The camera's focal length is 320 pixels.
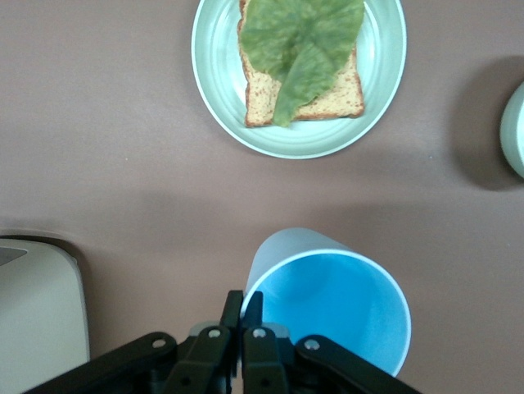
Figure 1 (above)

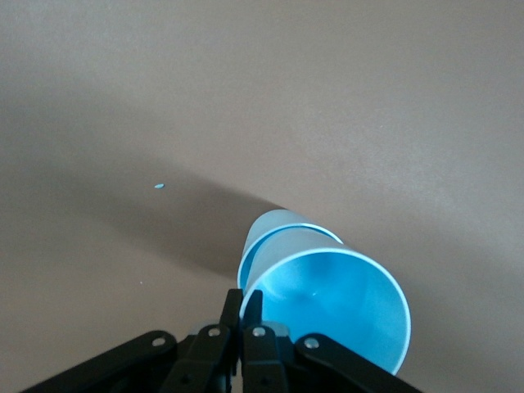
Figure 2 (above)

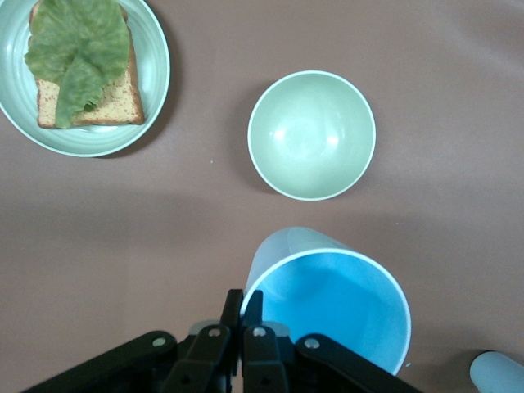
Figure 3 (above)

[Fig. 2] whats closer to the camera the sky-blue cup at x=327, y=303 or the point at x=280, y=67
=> The sky-blue cup at x=327, y=303
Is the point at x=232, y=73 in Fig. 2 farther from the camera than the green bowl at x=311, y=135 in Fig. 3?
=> No
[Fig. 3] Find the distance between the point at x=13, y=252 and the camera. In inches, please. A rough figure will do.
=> Roughly 16 in
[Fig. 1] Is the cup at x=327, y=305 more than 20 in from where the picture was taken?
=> No
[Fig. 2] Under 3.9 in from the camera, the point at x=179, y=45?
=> No
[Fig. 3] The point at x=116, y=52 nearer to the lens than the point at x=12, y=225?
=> Yes
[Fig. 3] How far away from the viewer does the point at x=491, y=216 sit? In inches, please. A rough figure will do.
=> Roughly 16 in
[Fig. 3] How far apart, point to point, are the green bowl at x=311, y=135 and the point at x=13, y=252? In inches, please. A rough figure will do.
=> Roughly 16 in
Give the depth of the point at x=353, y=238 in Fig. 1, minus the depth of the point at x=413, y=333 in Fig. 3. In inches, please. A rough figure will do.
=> -3 in
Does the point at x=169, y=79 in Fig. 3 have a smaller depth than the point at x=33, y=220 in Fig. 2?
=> No
